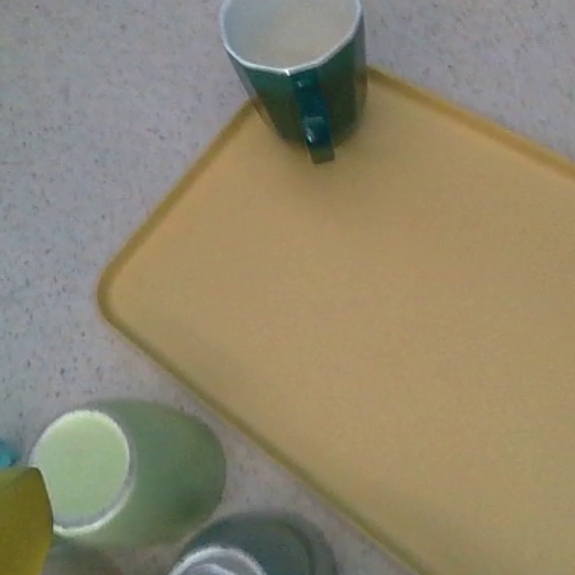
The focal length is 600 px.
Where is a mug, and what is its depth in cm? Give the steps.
Location: (293, 34)
Edge pixels: (240, 76), (362, 45)
Apparent size = √((362 − 240)² + (76 − 45)²) = 126 px
Physical size ≈ 7.3 cm
Depth = focal length × physical size ÷ apparent size = 600 × 7.3 ÷ 126 = 34.8 cm
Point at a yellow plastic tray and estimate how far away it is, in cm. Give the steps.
Location: (445, 319)
Edge pixels: (324, 494), (550, 152)
Apparent size = √((550 − 324)² + (494 − 152)²) = 410 px
Physical size ≈ 26.7 cm
Depth = focal length × physical size ÷ apparent size = 600 × 26.7 ÷ 410 = 39.1 cm
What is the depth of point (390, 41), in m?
0.466
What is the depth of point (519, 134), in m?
0.419
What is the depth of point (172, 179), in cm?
45.5
